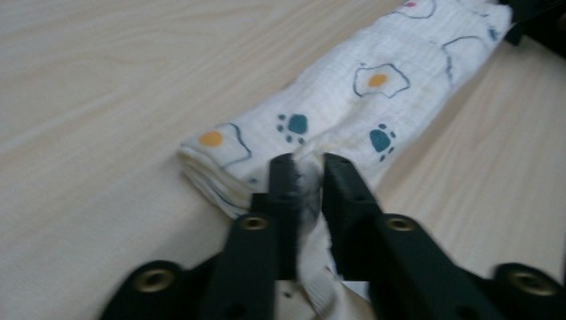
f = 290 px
Q1. Pick the nearer of pixel column 459, row 216 and pixel column 35, row 164.
A1. Pretty sure it's pixel column 35, row 164.

Q2. Distance of pixel column 533, row 187 relative to the cloth at column 347, row 106?
A2. Estimated: 139 mm.

Q3. Compare the depth of the cloth at column 347, row 106 and pixel column 214, row 151. Which is farther?
A3. It would be the cloth at column 347, row 106.

Q4. Of pixel column 297, row 232 and pixel column 78, row 22, which is a longer way from the camera?
A4. Pixel column 78, row 22 is farther.

Q5. Could you check if pixel column 112, row 179 is closer to the camera than 300 mm? Reply YES or NO.
A5. YES

Q6. How far is pixel column 214, row 151 from pixel column 459, row 216?
A6. roughly 135 mm

Q7. What's the camera depth reading for pixel column 533, row 187?
A7. Estimated at 182 mm.

Q8. Pixel column 112, row 179 is how far from pixel column 297, row 232?
A8. About 88 mm, straight-line.

